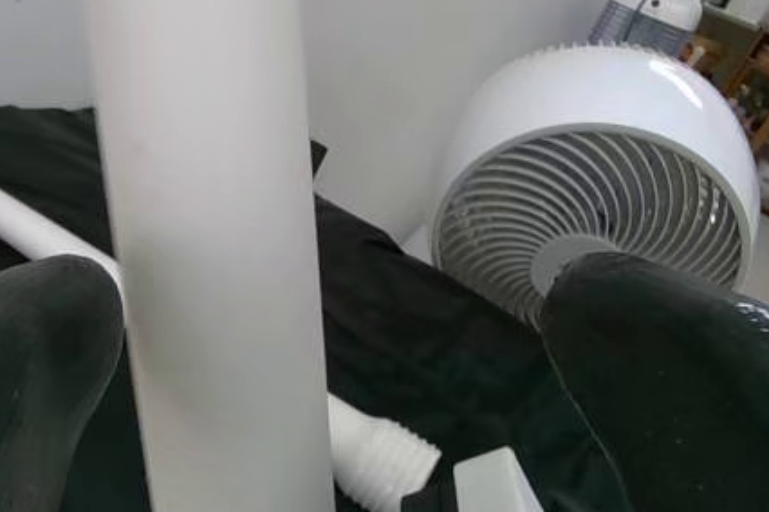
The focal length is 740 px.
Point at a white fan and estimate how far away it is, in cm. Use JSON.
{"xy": [587, 150], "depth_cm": 58.5}
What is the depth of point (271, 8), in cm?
9.9
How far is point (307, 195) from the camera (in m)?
0.108
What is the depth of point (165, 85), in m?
0.096
